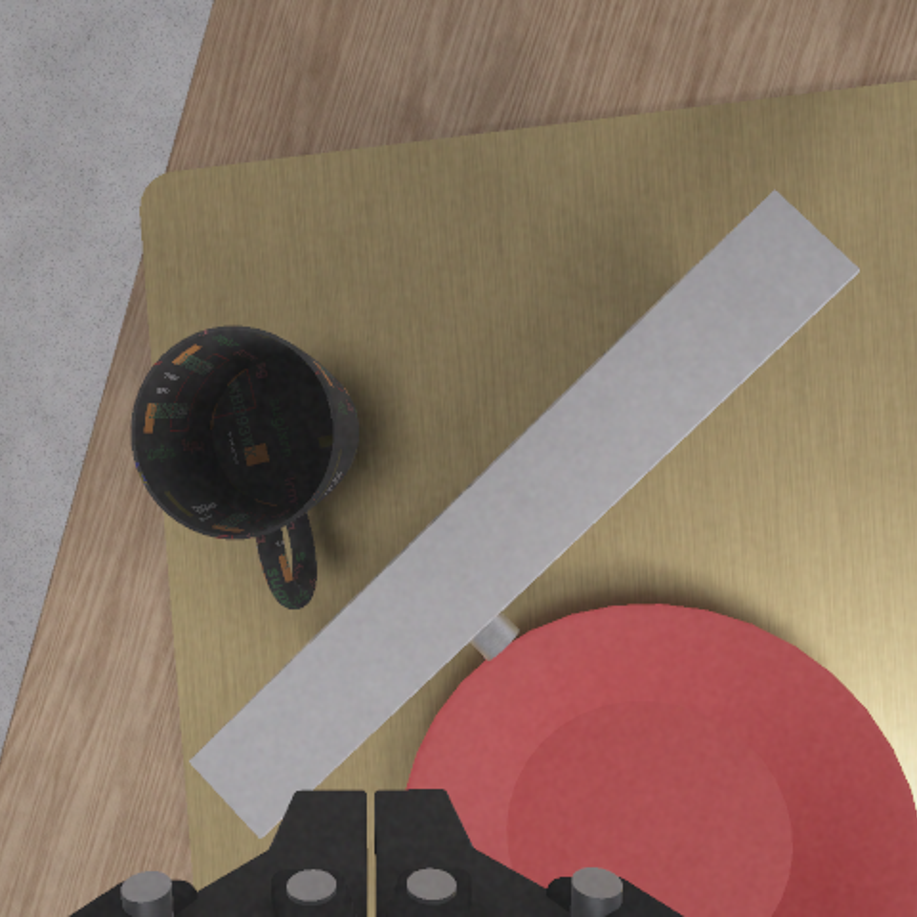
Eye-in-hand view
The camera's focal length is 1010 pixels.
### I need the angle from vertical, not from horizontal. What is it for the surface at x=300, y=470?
about 90°

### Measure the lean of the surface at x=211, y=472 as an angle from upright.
about 5°

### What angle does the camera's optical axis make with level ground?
about 86°

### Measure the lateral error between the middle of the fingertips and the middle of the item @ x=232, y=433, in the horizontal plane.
about 0.10m

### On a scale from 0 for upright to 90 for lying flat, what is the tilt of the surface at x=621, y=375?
about 90°

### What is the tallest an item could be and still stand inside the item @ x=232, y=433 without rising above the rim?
about 0.08m

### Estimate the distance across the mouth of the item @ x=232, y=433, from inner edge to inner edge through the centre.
about 0.07m

